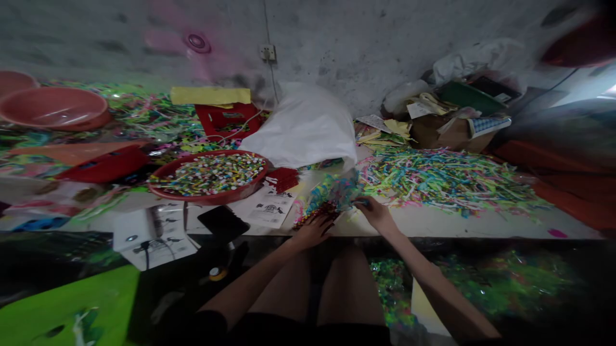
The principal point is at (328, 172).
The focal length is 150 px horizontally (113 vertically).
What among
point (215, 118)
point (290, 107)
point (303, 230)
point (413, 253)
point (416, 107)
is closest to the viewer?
point (413, 253)

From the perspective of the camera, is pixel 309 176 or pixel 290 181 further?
pixel 309 176

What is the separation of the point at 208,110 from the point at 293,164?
0.563 meters

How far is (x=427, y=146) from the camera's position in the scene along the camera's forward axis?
40.96 inches

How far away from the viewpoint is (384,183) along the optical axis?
0.721 m

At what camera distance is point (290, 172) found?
591 mm

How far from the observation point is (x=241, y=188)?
472 mm

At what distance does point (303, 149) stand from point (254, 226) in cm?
42.3

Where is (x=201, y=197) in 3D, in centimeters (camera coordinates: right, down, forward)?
(-37.0, 9.6, 44.2)

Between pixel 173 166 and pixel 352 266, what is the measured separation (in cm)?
75.8

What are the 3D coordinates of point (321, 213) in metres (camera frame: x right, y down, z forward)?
(-0.024, 0.197, 0.564)

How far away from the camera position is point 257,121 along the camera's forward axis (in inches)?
33.65

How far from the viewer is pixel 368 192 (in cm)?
69.2

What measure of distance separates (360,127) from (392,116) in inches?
12.28

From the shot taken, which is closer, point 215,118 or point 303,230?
point 303,230

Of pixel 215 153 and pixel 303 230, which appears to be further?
pixel 215 153

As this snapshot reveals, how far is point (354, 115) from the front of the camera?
1.315m

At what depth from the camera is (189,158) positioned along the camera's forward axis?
1.957 feet

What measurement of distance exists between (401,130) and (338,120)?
611mm

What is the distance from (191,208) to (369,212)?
59.6cm

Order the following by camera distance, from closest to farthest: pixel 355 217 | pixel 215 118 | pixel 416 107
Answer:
pixel 355 217, pixel 416 107, pixel 215 118

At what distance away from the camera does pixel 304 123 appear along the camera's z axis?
2.291 ft

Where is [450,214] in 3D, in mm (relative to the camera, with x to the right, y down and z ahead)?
(522, 236, 649)
